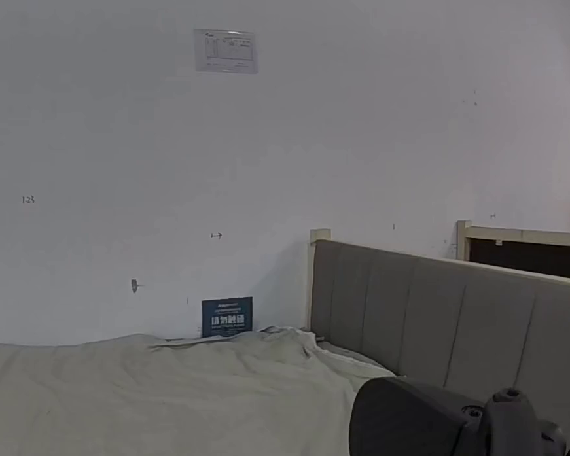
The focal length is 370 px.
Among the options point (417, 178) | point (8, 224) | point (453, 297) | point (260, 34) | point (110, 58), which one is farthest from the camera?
point (417, 178)

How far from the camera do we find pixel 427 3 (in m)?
1.597

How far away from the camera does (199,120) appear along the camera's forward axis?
1.159 meters

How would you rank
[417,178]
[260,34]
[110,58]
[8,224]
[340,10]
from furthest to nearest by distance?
[417,178], [340,10], [260,34], [110,58], [8,224]

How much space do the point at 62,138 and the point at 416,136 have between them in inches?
54.59

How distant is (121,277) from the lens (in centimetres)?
108.1

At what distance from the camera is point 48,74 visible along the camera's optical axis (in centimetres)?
93.9

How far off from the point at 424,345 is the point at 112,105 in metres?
1.082

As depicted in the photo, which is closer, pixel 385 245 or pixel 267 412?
pixel 267 412

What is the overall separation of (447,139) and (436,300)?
3.758 ft

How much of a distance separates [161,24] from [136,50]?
0.132 metres

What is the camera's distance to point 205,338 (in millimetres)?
1148

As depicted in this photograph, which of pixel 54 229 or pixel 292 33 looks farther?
pixel 292 33

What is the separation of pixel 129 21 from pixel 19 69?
410mm

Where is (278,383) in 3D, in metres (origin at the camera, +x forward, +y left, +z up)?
(0.828, -0.002, -0.357)

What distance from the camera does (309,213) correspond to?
1.342 m

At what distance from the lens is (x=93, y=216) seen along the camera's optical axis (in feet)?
3.393

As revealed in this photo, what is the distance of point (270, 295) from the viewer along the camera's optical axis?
1297 mm

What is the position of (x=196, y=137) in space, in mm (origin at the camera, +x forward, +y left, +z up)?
(1159, 278, 294)

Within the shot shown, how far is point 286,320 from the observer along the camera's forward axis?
1328 mm

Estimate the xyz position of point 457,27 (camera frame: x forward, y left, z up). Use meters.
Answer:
(1.687, -0.983, 0.975)

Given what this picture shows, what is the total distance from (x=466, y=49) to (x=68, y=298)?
2.128 metres

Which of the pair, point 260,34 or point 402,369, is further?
point 260,34
